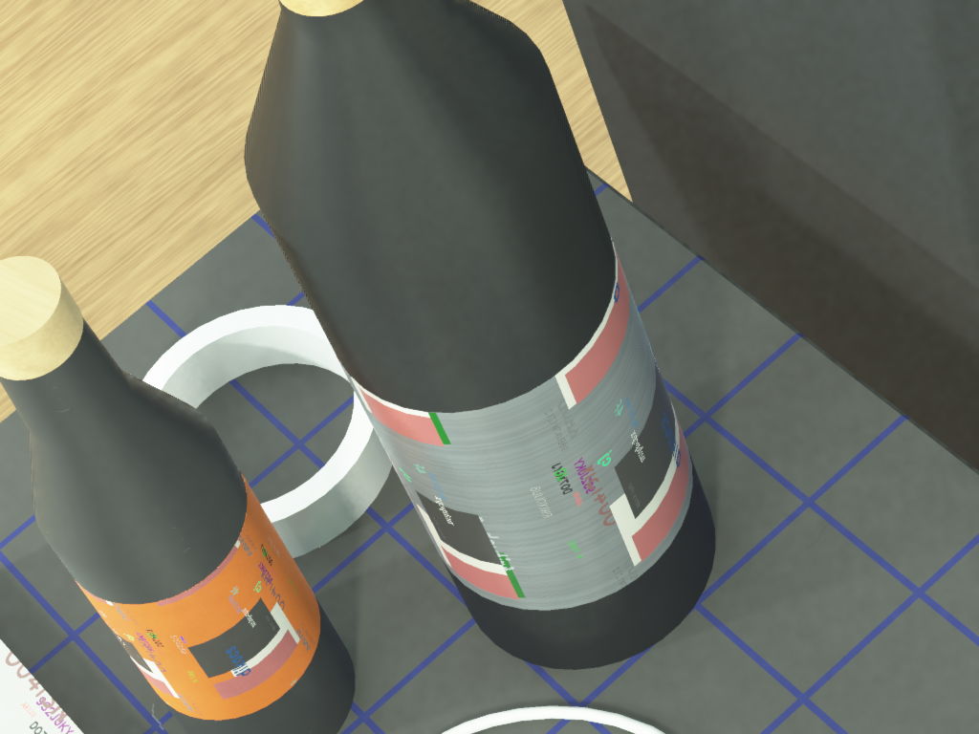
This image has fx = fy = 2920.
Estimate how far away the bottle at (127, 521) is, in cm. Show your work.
Real span ~ 5.8 cm
Endpoints: (62, 561), (231, 458)
Span in pixels = sqrt((231 - 62)**2 + (561 - 458)**2) = 198 px
Depth = focal length * real span / span in pixels = 2920 * 5.8 / 198 = 85.5 cm
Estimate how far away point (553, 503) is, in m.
0.877
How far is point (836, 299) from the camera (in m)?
1.154
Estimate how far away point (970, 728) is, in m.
0.910
